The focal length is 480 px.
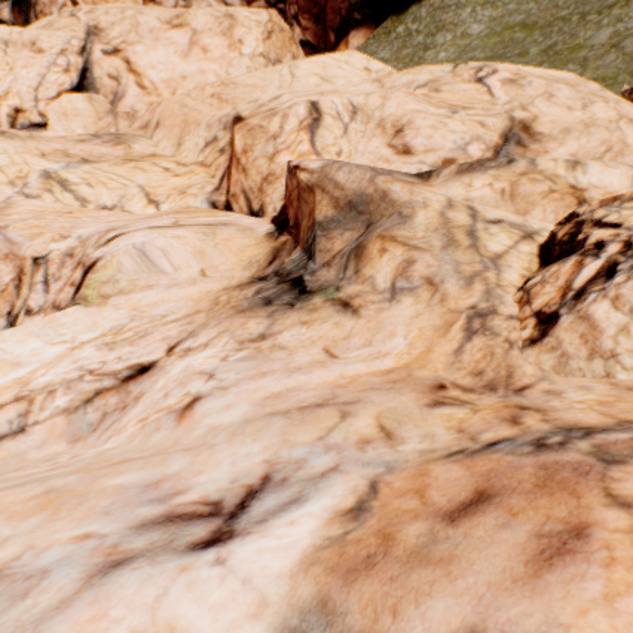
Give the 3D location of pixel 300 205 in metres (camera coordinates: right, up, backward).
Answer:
(-0.32, 2.63, -11.05)

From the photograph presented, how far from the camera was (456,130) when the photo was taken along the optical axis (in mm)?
11956

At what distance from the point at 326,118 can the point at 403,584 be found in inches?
517

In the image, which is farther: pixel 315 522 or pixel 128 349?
pixel 128 349

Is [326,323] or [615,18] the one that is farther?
[615,18]

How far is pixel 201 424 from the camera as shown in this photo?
17.4 feet

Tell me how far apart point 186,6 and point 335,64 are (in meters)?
46.8

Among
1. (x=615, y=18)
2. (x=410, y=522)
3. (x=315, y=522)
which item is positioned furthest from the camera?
(x=615, y=18)

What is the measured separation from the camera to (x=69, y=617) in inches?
109

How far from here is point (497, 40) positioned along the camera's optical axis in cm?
2343

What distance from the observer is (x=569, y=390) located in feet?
14.4

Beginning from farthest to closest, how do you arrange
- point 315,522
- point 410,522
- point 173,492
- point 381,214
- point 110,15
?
1. point 110,15
2. point 381,214
3. point 173,492
4. point 315,522
5. point 410,522

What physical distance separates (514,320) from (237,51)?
28.2m

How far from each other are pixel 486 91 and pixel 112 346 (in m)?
12.6

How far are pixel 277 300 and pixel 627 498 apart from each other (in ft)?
22.9

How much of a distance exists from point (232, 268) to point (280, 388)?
6363 millimetres

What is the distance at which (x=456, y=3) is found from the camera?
92.0ft

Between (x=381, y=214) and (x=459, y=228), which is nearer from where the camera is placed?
(x=459, y=228)

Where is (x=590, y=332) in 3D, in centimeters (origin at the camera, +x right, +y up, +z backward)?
(295, -17, -481)

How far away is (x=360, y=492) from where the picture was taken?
11.2 feet

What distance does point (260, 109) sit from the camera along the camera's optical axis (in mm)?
16451

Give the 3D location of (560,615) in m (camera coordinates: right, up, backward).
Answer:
(0.92, -1.10, -1.80)

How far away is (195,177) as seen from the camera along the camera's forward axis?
17079 millimetres
